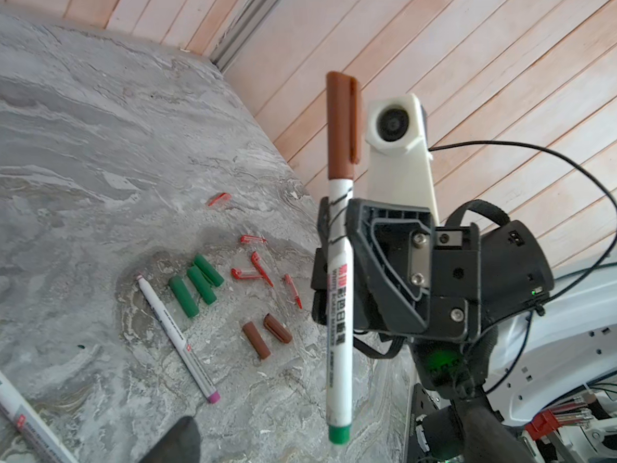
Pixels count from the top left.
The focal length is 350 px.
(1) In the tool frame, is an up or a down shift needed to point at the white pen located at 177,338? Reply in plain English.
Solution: In the end effector's frame, the vertical direction toward the white pen located at 177,338 is down.
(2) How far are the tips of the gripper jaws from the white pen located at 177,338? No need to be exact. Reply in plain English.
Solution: The distance from the fingertips to the white pen located at 177,338 is 26 centimetres.
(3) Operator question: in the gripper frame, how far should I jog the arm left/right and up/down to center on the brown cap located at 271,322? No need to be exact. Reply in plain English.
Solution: The in-plane displacement from the gripper axis to the brown cap located at 271,322 amounts to 7 centimetres left and 20 centimetres down.
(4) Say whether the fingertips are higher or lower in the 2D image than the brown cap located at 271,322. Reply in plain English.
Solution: The fingertips are lower in the 2D image.
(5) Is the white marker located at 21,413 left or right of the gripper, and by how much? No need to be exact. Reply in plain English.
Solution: With respect to the gripper tips, the lateral displacement of the white marker located at 21,413 is 19 centimetres left.
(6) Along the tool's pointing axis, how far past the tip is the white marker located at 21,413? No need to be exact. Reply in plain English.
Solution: Along the gripper's pointing direction, the white marker located at 21,413 lies ahead of the fingertips by 8 centimetres.
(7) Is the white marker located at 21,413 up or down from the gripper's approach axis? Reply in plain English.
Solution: For pointing at the white marker located at 21,413, the required vertical shift in the tool frame is down.
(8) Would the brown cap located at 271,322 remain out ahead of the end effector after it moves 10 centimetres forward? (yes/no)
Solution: Yes.
